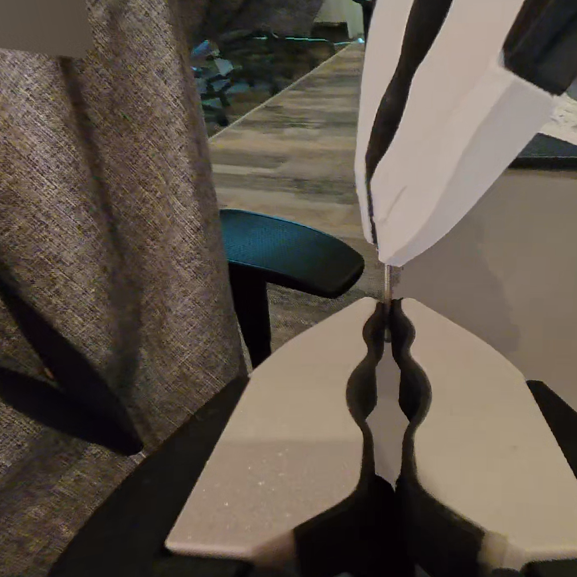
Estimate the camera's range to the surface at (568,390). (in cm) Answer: roughly 27.0cm
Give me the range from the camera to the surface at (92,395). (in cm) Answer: roughly 24.3cm
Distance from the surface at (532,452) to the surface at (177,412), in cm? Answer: roughly 25.9cm
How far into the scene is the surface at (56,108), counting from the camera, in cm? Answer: roughly 23.6cm
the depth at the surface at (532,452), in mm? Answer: roughly 69mm
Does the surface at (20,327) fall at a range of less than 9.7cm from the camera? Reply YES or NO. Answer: NO
